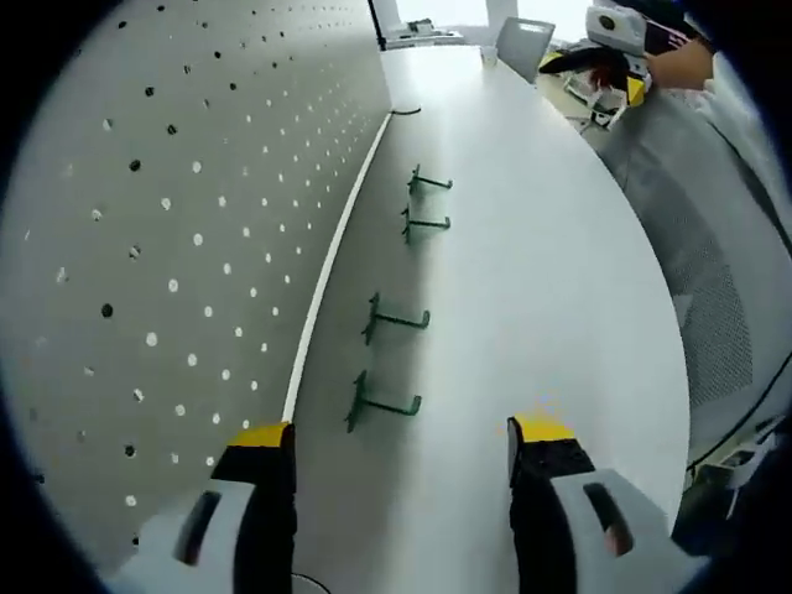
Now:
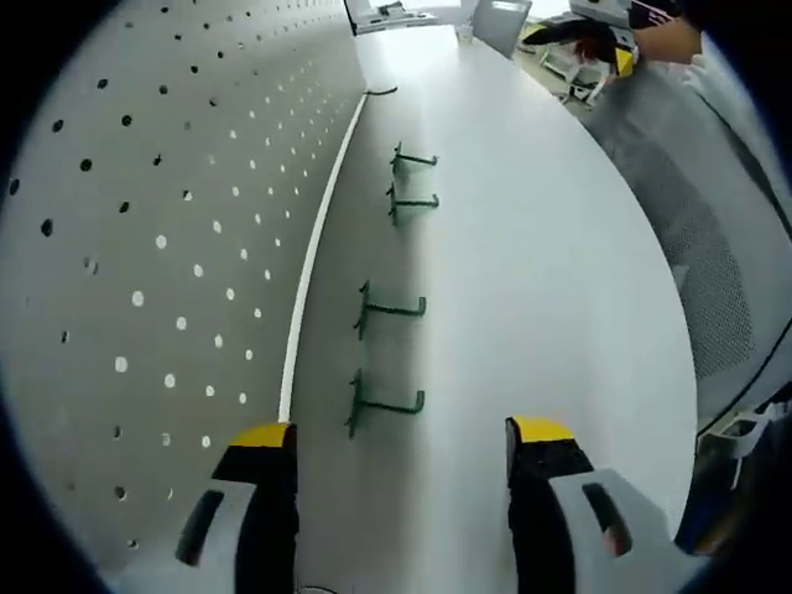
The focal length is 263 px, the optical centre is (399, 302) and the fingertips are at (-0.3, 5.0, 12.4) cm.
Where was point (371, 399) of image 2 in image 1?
[372, 398]
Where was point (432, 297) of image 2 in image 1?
[437, 309]
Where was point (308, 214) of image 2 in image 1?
[328, 228]
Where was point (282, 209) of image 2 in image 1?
[305, 221]
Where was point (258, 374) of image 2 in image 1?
[271, 367]
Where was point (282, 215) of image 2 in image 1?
[304, 227]
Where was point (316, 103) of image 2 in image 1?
[341, 123]
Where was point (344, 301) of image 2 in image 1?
[354, 309]
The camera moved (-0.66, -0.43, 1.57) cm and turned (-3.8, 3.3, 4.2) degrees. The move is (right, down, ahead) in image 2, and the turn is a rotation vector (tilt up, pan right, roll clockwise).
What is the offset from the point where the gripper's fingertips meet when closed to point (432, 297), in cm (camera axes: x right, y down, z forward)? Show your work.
Same point in image 1: (437, 309)
Lens distortion: small
With the camera's turn undone = (437, 309) rotated by (3.8, -3.3, -4.2) degrees = (421, 289)
Disparity in x = 421 - 432 = -11 px
Pixels from centre = 421 - 399 = 22 px
Depth = (focal length * move right - pixels from centre * move ahead) / disparity = (263 * (-0.66) - 22 * 1.57) / (-11) = (-173.58 - 34.54) / (-11) = -208.12 / (-11) = 18.9 cm
Right of the camera = (x - centre x) * depth / focal length = (432 - 399) * 18.9 / 263 = 2.4 cm
Down from the camera = (y - centre y) * depth / focal length = (297 - 302) * 18.9 / 263 = -0.4 cm
From the fingertips = (right, down, depth) - fingertips = (2.4, -0.4, 18.9) - (-0.3, 5.0, 12.4) = (2.7, -5.4, 6.5) cm
Between the fingers? no
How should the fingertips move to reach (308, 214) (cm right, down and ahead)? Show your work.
Same point in image 1: (328, 228)
Lens distortion: small
With the camera's turn undone = (328, 228) rotated by (3.8, -3.3, -4.2) degrees = (304, 213)
Disparity in x = 304 - 308 = -4 px, too small to triangulate
Depth ≈ 20.7 cm
Right of the camera ≈ -7.8 cm
Down from the camera ≈ -7.6 cm
From the fingertips = (right, down, depth) - fingertips = (-7.8, -7.6, 20.7) - (-0.3, 5.0, 12.4) = (-7.5, -12.6, 8.3) cm
Between the fingers? no
